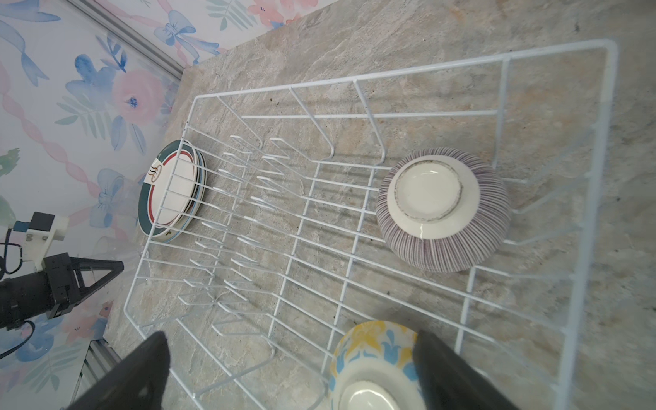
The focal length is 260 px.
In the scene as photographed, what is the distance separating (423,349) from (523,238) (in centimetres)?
21.6

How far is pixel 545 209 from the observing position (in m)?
0.259

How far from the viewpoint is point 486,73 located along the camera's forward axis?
309 mm

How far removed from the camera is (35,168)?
47.4 centimetres

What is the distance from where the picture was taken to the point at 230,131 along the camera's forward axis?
1.704ft

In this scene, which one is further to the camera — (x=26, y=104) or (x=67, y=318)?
(x=67, y=318)

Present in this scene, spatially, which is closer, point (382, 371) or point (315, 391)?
point (382, 371)

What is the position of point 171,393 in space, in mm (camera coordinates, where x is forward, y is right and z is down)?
(420, -269, 305)

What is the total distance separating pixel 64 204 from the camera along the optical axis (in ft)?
1.715

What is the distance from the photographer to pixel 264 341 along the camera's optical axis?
36.0 centimetres

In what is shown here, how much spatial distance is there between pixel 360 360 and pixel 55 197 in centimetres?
71.5

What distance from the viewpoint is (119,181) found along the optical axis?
622 mm

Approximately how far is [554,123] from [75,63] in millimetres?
870

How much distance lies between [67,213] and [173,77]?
44.7cm

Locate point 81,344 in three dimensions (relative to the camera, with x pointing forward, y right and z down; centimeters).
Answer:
(57.8, -61.9, 33.1)

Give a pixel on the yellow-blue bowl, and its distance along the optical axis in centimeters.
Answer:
(374,376), 21.7 centimeters

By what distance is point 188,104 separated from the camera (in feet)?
2.092

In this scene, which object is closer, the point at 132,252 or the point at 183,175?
the point at 183,175
